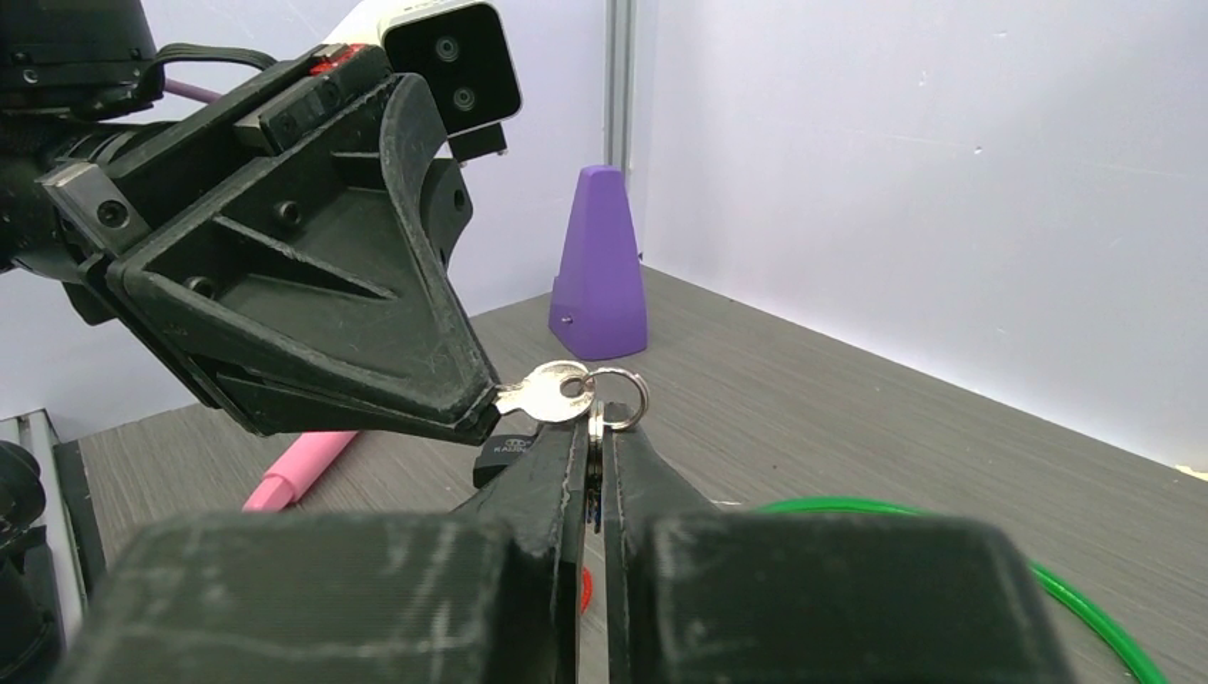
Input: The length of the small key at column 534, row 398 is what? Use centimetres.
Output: 1.9cm
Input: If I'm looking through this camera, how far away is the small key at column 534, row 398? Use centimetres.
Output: 12.2cm
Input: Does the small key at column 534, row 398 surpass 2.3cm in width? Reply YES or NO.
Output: NO
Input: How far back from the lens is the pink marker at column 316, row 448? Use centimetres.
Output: 49.3cm
